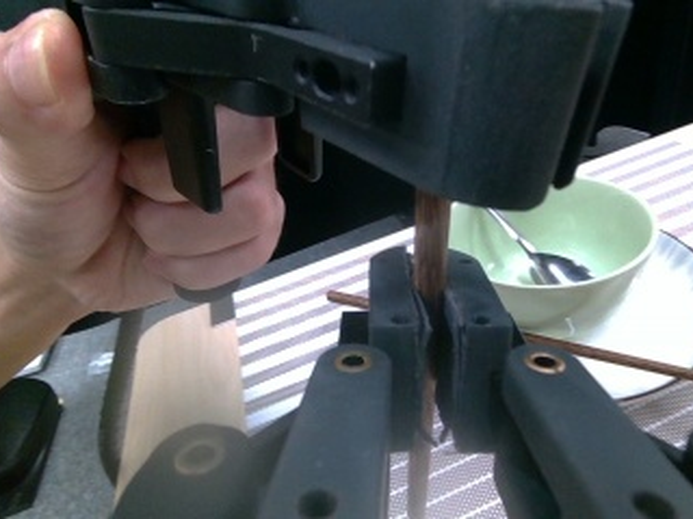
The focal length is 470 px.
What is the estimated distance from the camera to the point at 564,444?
65 mm

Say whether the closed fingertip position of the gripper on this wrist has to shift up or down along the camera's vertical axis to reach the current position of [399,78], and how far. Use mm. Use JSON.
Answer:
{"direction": "up", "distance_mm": 24}

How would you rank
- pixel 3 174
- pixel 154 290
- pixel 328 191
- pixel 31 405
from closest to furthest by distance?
pixel 3 174, pixel 154 290, pixel 31 405, pixel 328 191

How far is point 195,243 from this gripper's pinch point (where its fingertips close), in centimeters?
6.0

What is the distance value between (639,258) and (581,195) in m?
0.09

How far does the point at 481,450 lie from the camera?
0.10 meters

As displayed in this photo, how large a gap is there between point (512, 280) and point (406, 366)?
229 millimetres

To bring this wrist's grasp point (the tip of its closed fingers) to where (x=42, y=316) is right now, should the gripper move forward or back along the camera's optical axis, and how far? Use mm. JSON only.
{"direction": "forward", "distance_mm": 85}

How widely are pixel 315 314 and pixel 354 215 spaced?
106.4 cm

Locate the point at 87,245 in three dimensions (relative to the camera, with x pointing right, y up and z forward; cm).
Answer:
(-7.5, 0.4, 14.3)

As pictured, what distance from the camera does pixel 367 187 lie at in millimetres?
1372

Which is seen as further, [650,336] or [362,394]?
[650,336]

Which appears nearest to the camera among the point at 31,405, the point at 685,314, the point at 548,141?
the point at 548,141

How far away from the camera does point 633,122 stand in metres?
1.47

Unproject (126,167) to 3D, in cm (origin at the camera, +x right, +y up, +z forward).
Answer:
(-5.1, 2.1, 11.2)

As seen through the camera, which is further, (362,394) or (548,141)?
(362,394)

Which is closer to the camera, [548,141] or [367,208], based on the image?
[548,141]

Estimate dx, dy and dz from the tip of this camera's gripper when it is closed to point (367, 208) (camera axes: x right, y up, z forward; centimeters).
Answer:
(4.9, 16.0, 130.6)

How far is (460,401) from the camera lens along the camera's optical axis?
9.5 cm

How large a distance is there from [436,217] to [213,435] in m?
0.06

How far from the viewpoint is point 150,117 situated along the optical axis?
103 millimetres

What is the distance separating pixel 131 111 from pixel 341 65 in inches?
2.78

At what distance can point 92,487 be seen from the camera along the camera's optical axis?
1.09m

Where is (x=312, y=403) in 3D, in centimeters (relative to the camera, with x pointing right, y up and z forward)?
(-0.5, -2.3, 7.7)

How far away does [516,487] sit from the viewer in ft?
0.27

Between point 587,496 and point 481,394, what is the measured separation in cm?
3.8

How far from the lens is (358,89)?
1.92 inches
